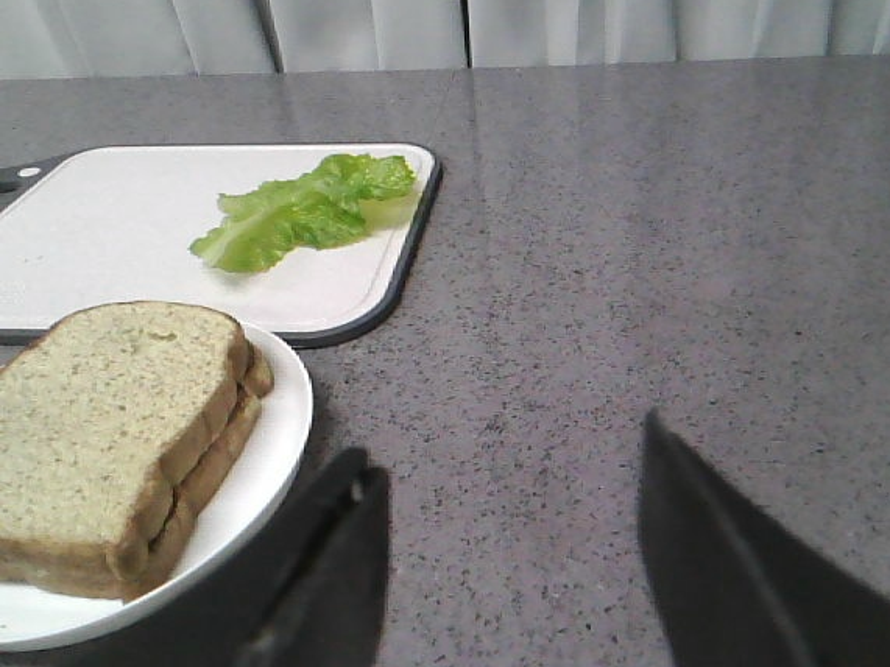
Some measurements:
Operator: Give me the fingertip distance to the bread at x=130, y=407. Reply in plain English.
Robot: The Euclidean distance from the gripper fingertips to the bread at x=130, y=407 is 263 mm.
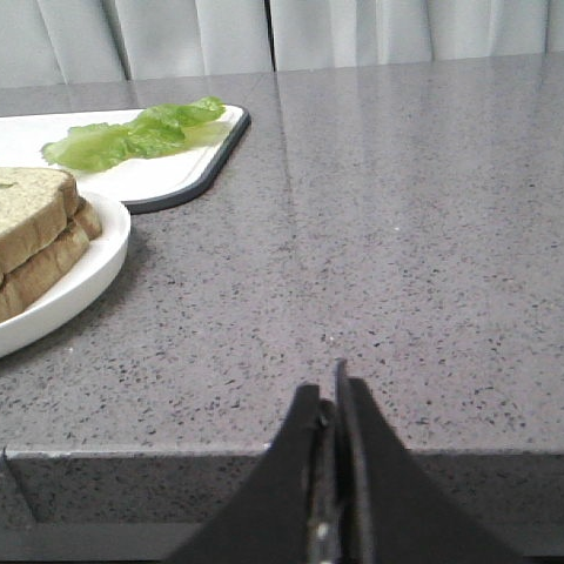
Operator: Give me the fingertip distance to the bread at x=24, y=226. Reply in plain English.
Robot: The Euclidean distance from the gripper fingertips to the bread at x=24, y=226 is 228 mm.
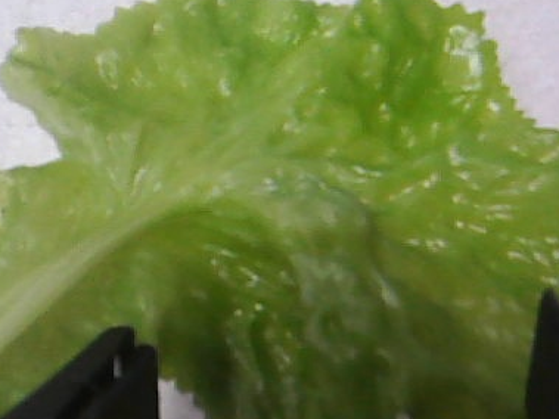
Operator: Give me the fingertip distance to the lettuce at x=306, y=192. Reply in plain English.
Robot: The Euclidean distance from the gripper fingertips to the lettuce at x=306, y=192 is 39 mm.
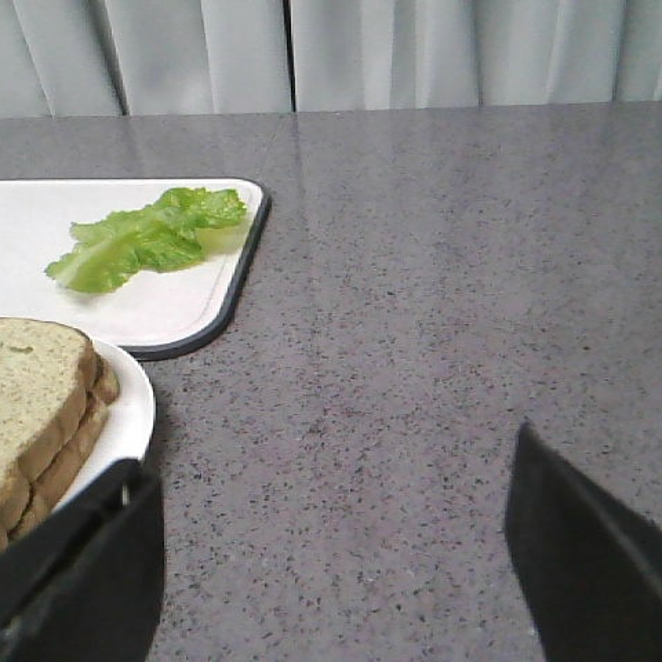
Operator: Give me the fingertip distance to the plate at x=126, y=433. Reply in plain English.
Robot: The Euclidean distance from the gripper fingertips to the plate at x=126, y=433 is 257 mm.
